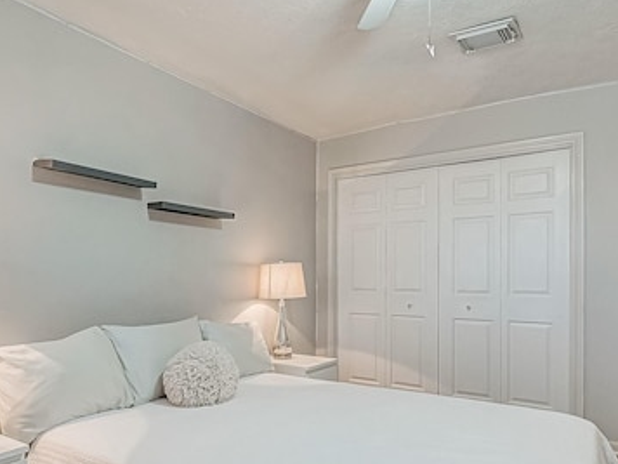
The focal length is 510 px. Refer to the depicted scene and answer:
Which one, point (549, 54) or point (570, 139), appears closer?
point (549, 54)

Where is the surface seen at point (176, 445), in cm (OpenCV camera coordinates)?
(-48, 77, 173)

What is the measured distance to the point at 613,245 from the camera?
148 inches

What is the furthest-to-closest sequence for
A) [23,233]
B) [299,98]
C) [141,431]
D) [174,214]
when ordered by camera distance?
[299,98] > [174,214] > [23,233] > [141,431]

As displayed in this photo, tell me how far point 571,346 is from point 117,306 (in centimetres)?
311

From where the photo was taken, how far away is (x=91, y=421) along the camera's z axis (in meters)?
1.95

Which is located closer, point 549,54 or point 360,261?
point 549,54

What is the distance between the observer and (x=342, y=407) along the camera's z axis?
7.56 feet

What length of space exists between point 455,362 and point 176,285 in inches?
91.7

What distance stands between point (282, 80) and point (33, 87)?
1.59 m

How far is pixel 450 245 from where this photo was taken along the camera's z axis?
426 centimetres

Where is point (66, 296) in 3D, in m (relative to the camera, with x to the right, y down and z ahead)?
(-1.25, 0.33, 2.44)

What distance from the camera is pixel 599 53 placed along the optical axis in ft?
10.7

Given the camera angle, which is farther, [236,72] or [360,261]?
[360,261]

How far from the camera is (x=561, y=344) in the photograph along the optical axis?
384cm

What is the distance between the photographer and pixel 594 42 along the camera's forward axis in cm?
312

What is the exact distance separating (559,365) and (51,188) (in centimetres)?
356

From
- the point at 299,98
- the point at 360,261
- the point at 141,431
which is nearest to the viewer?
the point at 141,431

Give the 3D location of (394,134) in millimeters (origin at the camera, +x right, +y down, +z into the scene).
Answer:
(696, -819, 4522)

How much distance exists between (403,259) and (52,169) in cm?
296

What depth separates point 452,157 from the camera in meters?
4.27

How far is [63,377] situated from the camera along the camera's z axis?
6.46 feet

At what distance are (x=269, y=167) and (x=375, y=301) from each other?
4.88ft
